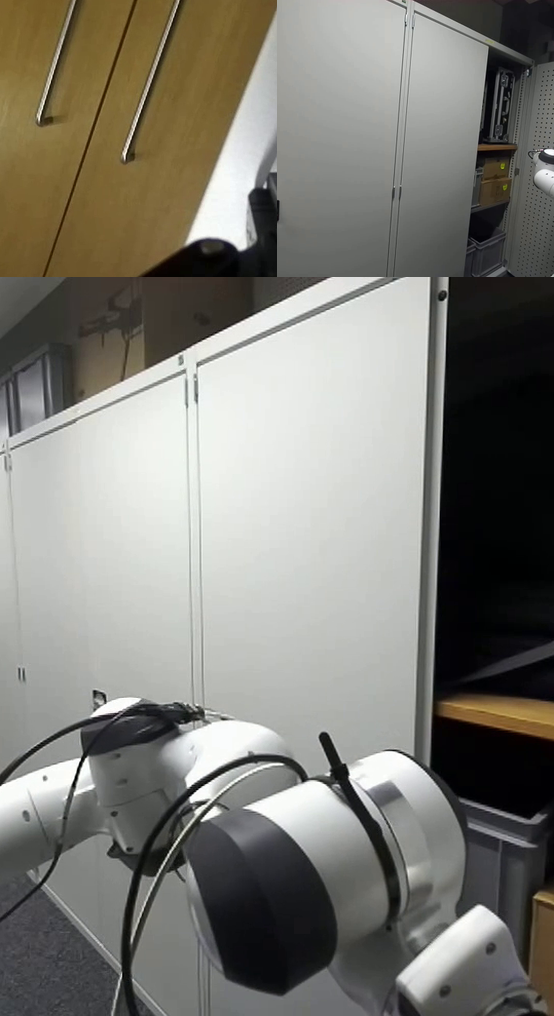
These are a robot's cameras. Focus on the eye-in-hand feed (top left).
<question>Please report the distance between the lens and the point at <188, 215>. Answer in metres. Roughly is fine. Answer in JSON.</question>
<answer>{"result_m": 1.14}</answer>
<question>From the point at <152, 130>, how far is the point at <140, 150>? Answer in metres. Roughly is fine. Answer in JSON.</question>
<answer>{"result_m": 0.05}</answer>
<question>Need depth of the point at <193, 196> from the camera. Answer in metres. Roughly is fine. Answer in JSON.</question>
<answer>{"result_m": 1.13}</answer>
